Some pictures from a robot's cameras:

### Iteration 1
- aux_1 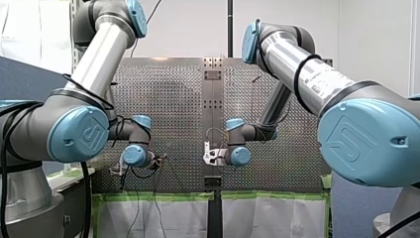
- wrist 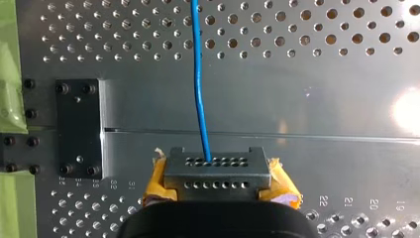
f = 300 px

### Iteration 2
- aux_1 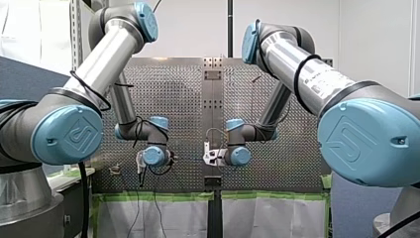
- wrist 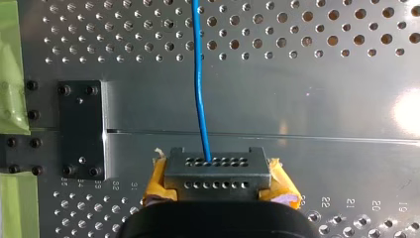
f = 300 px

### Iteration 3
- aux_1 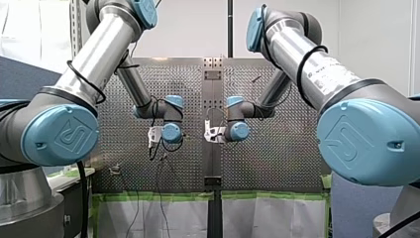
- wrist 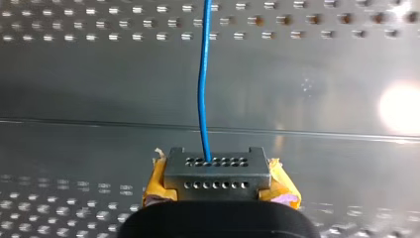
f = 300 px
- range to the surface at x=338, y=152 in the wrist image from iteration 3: 21.4 centimetres.
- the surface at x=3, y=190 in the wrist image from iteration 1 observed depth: 33.1 centimetres.
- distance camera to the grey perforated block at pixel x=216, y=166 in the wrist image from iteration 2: 12.1 centimetres.
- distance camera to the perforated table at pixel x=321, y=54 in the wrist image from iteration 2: 24.6 centimetres.
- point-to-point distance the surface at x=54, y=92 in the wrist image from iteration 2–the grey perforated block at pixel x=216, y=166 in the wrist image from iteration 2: 25.1 centimetres.
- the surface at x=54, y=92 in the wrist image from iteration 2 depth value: 30.6 centimetres.
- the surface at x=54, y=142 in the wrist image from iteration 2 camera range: 31.3 centimetres.
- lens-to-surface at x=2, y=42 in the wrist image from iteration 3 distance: 25.8 centimetres.
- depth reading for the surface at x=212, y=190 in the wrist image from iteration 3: 11.6 centimetres.
